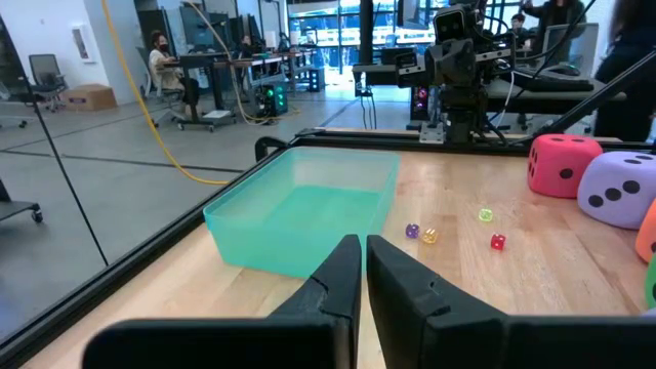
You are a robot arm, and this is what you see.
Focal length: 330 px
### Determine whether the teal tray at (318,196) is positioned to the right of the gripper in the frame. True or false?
False.

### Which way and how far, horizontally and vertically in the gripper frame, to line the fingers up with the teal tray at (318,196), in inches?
left: 1.3 / down: 5.6

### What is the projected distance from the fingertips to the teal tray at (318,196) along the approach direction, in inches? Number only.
16.1

